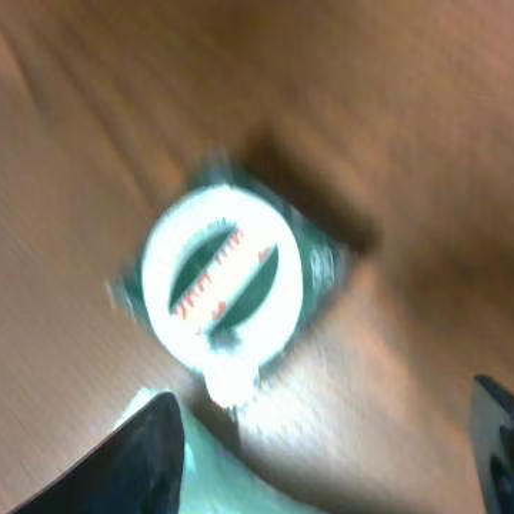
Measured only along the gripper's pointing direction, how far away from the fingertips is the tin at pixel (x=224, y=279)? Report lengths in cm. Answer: 6.5 centimeters.
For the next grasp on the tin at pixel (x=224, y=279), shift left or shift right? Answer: Left.
